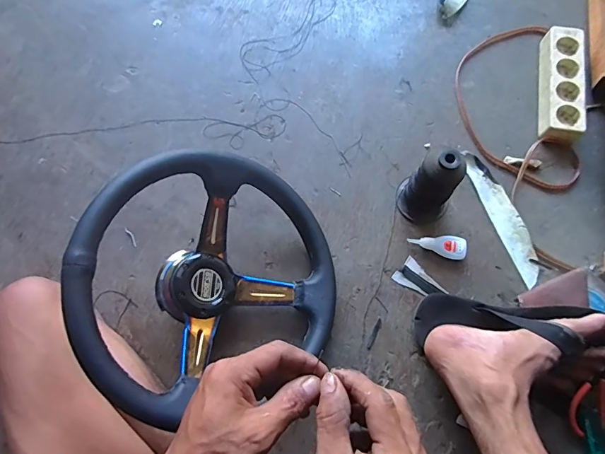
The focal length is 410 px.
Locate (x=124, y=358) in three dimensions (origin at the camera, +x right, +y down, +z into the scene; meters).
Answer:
(-0.228, 0.168, 0.526)

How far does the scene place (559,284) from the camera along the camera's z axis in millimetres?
595

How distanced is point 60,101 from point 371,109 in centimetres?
54.6

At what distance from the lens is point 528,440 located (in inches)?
17.40

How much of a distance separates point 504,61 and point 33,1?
88.4 centimetres

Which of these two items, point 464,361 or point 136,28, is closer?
point 464,361

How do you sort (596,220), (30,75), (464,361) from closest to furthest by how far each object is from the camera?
(464,361), (596,220), (30,75)

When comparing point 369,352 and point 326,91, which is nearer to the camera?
point 369,352

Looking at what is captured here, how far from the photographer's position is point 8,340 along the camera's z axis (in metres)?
0.483

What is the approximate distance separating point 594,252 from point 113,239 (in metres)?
0.737

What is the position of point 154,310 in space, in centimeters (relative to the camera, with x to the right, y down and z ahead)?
(-22.2, 12.5, 61.7)

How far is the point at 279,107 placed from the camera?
28.24 inches

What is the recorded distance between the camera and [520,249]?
0.625 meters

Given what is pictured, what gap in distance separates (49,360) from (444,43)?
2.553 ft

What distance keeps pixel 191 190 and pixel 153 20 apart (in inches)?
14.16

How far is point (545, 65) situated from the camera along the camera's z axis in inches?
27.74

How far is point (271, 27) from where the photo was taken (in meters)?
0.765

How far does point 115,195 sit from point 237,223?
8.51 inches

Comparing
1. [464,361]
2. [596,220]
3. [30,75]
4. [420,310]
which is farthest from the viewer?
[30,75]

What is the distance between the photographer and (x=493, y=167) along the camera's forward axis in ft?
2.179

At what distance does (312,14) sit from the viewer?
77.2 cm

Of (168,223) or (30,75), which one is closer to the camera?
(168,223)

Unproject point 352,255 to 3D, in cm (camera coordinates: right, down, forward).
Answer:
(7.6, 4.4, 63.2)
